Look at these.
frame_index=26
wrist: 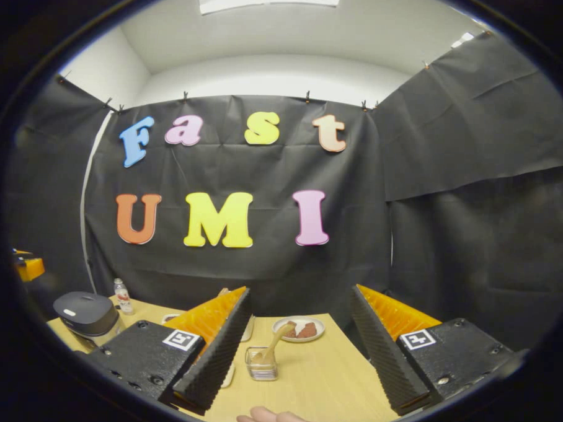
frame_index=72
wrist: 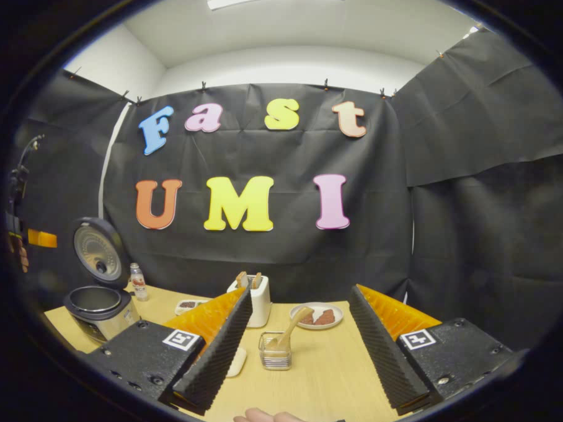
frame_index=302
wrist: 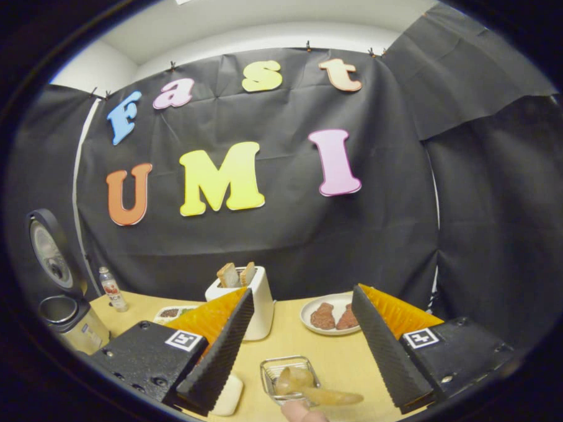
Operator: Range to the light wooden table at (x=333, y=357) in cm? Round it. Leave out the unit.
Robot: 29
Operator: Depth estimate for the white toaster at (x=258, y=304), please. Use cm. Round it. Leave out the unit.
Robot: 41
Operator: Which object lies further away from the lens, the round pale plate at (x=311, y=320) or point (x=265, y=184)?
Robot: point (x=265, y=184)
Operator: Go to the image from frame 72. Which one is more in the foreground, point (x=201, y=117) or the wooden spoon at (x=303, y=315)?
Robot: wooden spoon at (x=303, y=315)
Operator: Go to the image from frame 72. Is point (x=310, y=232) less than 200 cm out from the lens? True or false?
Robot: True.
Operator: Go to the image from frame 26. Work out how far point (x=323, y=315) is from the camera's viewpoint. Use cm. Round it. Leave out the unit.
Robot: 78
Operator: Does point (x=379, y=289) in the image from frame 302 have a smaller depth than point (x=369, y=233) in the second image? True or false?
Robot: True.
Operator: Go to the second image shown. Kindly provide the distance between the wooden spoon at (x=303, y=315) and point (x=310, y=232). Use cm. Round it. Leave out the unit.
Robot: 55
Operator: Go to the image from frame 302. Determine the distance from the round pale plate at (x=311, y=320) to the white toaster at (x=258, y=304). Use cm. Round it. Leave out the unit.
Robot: 16
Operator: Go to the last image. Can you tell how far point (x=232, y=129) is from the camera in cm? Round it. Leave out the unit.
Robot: 79
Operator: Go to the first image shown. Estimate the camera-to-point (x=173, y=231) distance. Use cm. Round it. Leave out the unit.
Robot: 93
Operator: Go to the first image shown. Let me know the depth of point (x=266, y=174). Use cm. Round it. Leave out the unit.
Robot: 106
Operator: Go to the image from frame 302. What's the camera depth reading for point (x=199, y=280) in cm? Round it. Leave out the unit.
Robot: 74
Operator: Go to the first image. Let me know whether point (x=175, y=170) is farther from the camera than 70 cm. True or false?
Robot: True.
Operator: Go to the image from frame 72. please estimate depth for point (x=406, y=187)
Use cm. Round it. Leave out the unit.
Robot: 96
